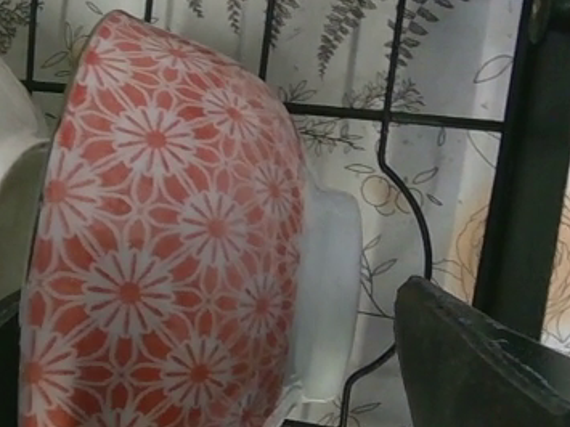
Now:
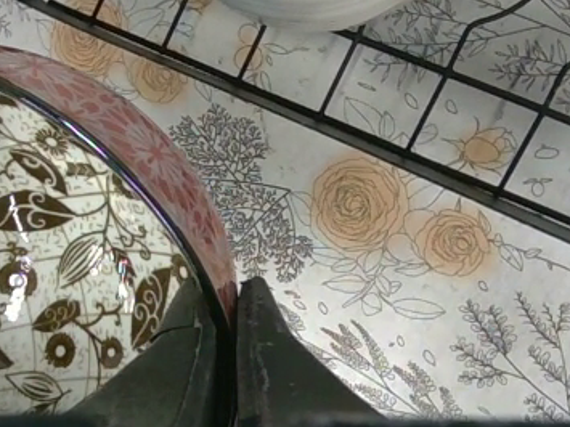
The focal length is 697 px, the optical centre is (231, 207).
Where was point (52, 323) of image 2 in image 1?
out of view
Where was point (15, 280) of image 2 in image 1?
out of view
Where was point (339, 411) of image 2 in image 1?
on the gripper
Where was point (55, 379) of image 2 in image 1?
out of view
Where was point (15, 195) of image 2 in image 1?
out of view
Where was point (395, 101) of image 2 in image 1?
hidden
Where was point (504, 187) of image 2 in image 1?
out of view
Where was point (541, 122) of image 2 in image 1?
hidden
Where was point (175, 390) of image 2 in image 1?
on the gripper
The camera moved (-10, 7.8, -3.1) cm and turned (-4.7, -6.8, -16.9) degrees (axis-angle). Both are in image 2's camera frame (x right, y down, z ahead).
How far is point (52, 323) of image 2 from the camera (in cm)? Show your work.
Same point in image 1: out of view, so can't triangulate
Depth by eye ≈ 19.0 cm
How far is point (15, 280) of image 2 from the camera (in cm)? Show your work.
Same point in image 1: out of view, so can't triangulate
Depth by eye ≈ 19.0 cm
